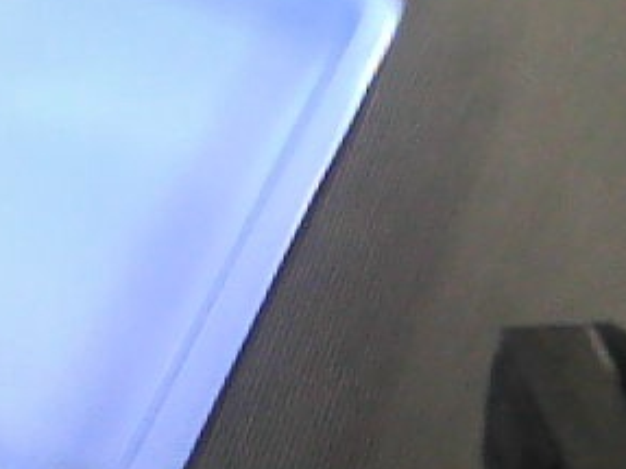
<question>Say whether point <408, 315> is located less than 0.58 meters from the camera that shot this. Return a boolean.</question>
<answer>true</answer>
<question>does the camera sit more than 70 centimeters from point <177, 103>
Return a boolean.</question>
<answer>false</answer>
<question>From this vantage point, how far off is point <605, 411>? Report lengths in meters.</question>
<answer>0.105 meters</answer>
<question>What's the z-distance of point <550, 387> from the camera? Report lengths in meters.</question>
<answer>0.108 meters</answer>
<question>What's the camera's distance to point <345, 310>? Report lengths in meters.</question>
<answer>0.407 meters</answer>
